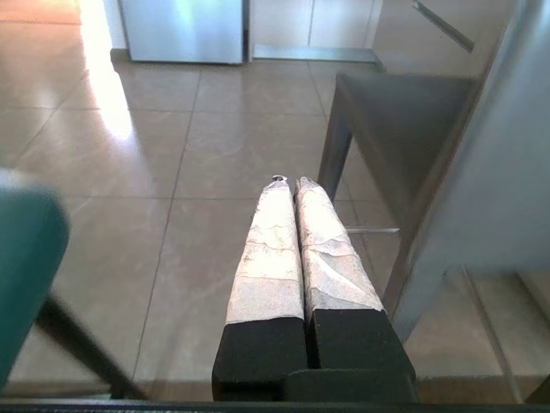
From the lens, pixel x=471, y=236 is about 358 millimeters away.
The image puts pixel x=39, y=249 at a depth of 300 millimeters.
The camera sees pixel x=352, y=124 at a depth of 589 millimeters.
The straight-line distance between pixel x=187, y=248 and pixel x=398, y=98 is 735 millimeters.
